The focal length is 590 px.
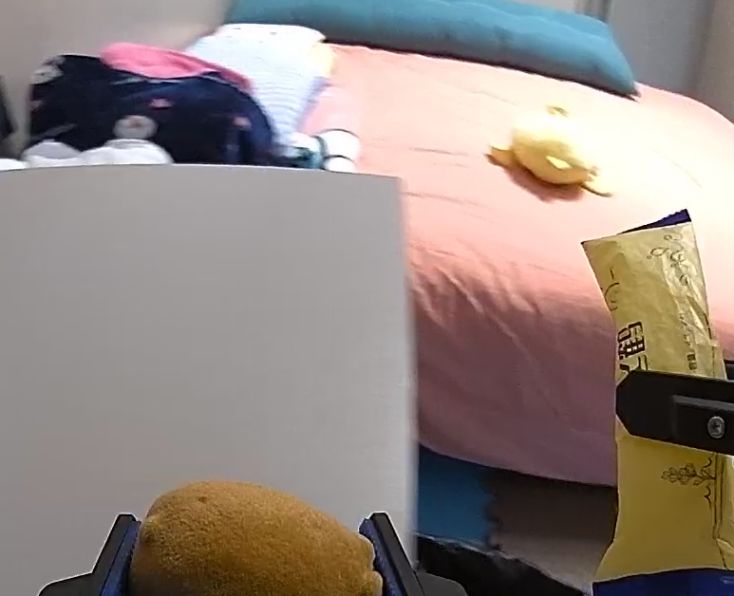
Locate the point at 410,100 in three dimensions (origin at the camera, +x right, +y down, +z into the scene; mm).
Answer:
(126, -512, 1463)

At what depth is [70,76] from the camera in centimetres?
62.5

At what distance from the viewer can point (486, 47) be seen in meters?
1.853

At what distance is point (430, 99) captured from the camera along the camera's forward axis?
1484 millimetres

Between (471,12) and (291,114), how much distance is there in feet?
4.029

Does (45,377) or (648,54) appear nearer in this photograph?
(45,377)

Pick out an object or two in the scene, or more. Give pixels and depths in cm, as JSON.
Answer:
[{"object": "salmon-covered bed", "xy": [505, 288], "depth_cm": 90.5}, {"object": "fuzzy brown kiwi fruit", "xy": [253, 581], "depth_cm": 8.6}, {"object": "yellow plush toy", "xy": [547, 154], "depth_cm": 113.4}, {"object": "plain grey counter", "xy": [25, 386], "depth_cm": 26.6}]

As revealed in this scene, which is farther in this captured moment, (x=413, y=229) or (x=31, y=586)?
(x=413, y=229)

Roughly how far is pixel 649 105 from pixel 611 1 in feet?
7.814

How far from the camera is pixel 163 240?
381mm

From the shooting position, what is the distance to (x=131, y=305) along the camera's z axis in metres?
0.326

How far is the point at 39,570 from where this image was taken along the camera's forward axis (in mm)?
190

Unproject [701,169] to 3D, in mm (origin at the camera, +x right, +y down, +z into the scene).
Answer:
(952, -396, 1446)

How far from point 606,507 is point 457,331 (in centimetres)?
56.5

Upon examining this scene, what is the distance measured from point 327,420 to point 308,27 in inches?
71.45

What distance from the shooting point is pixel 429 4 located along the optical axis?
185.5 centimetres

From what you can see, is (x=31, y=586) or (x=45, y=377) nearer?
(x=31, y=586)

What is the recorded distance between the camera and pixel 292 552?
0.091 m
